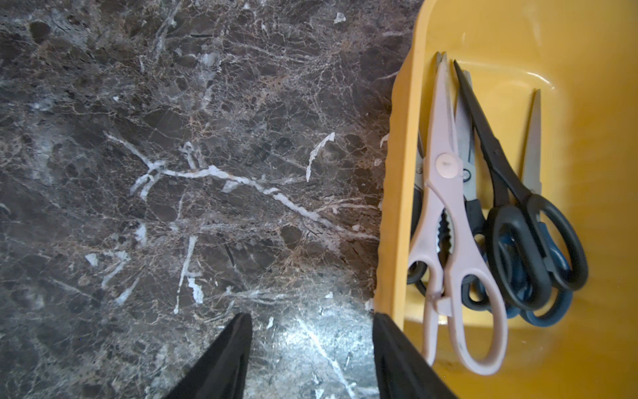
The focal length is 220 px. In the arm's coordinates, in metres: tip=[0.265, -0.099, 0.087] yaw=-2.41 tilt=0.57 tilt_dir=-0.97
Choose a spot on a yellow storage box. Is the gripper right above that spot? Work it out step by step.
Yellow storage box: at (561, 47)
Going straight down, the gripper lands at: (304, 279)
Gap right in the picture ≈ 0.178 m
Gap up in the picture ≈ 0.153 m
Picture right, in the arm's axes = (cos(yaw), sin(yaw)) = (cos(-2.41), sin(-2.41)) = (-0.744, -0.668)
Picture up, in the arm's axes = (-sin(yaw), cos(yaw)) = (0.668, -0.744)
Move = gap right * picture right + gap up * picture up = 0.178 * (-0.744, -0.668) + 0.153 * (0.668, -0.744) = (-0.030, -0.233) m
New position = tip + move = (0.265, -0.099) + (-0.030, -0.233) = (0.235, -0.332) m
Length of the move = sqrt((-0.030)^2 + (-0.233)^2) = 0.235 m
Lined up (within 0.02 m)? 0.235 >= 0.02, so no
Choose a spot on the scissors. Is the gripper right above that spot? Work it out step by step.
Scissors: at (442, 161)
Going straight down, the gripper lands at: (304, 279)
Gap right in the picture ≈ 0.093 m
Gap up in the picture ≈ 0.079 m
Picture right, in the arm's axes = (cos(yaw), sin(yaw)) = (cos(-2.41), sin(-2.41)) = (-0.744, -0.668)
Picture up, in the arm's axes = (-sin(yaw), cos(yaw)) = (0.668, -0.744)
Move = gap right * picture right + gap up * picture up = 0.093 * (-0.744, -0.668) + 0.079 * (0.668, -0.744) = (-0.016, -0.121) m
New position = tip + move = (0.265, -0.099) + (-0.016, -0.121) = (0.249, -0.220) m
Length of the move = sqrt((-0.016)^2 + (-0.121)^2) = 0.122 m
Lined up (within 0.02 m)? 0.122 >= 0.02, so no
